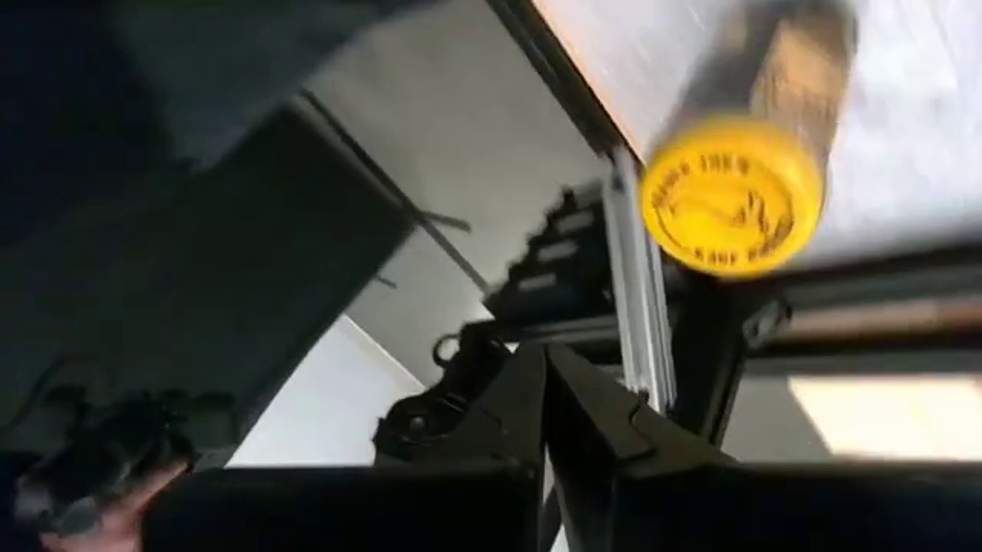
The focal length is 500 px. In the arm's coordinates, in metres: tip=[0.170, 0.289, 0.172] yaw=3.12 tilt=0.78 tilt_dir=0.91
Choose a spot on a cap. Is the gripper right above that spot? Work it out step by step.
Cap: pixel (731, 183)
Spot straight below the gripper: (662, 172)
Gap right in the picture ≈ 0.019 m
Gap up in the picture ≈ 0.004 m
Picture right, in the arm's axes = (cos(yaw), sin(yaw)) = (cos(3.12), sin(3.12)) = (-1.000, 0.022)
Picture up, in the arm's axes = (-sin(yaw), cos(yaw)) = (-0.022, -1.000)
Move = gap right × picture right + gap up × picture up = 0.019 × (-1.000, 0.022) + 0.004 × (-0.022, -1.000) = (-0.019, -0.004) m
Goal = tip + move = (0.170, 0.289) + (-0.019, -0.004) = (0.151, 0.285) m
Length of the move = √((-0.019)² + (-0.004)²) = 0.019 m
Lined up (within 0.02 m)? 0.019 < 0.02, so yes
